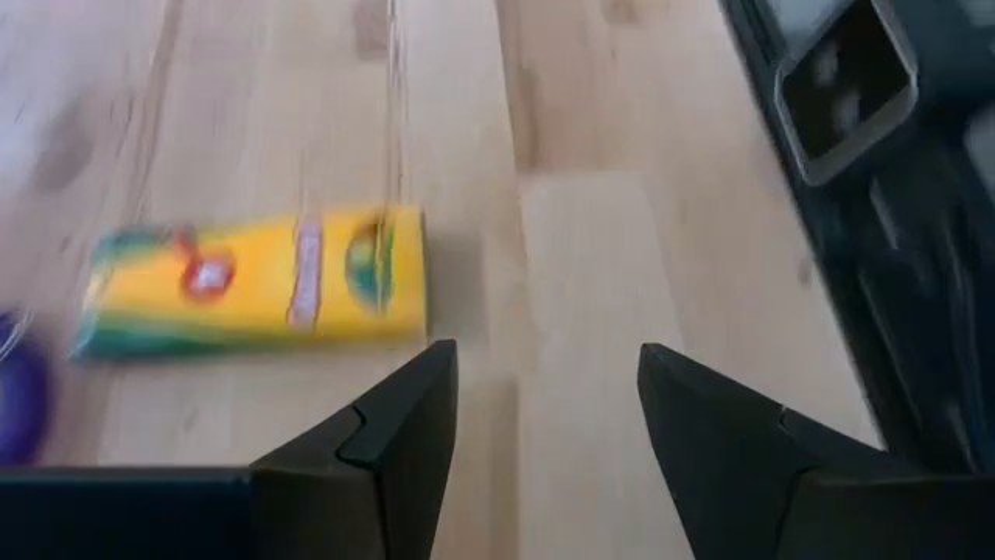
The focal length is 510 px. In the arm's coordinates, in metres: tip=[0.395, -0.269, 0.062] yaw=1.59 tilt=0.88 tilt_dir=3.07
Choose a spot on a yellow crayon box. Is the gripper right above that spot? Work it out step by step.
Yellow crayon box: at (198, 290)
Where the gripper would land: (523, 418)
Error right in the image ≈ -0.093 m
Error up in the image ≈ 0.031 m
Image right, in the arm's axes = (cos(yaw), sin(yaw)) = (cos(1.59), sin(1.59)) = (-0.019, 1.000)
Image up, in the arm's axes = (-sin(yaw), cos(yaw)) = (-1.000, -0.019)
Move = error right × image right + error up × image up = -0.093 × (-0.019, 1.000) + 0.031 × (-1.000, -0.019) = (-0.029, -0.094) m
Goal = tip + move = (0.395, -0.269) + (-0.029, -0.094) = (0.366, -0.363) m
Distance to move = √((-0.029)² + (-0.094)²) = 0.098 m
Lined up (within 0.02 m)? 0.098 ≥ 0.02, so no
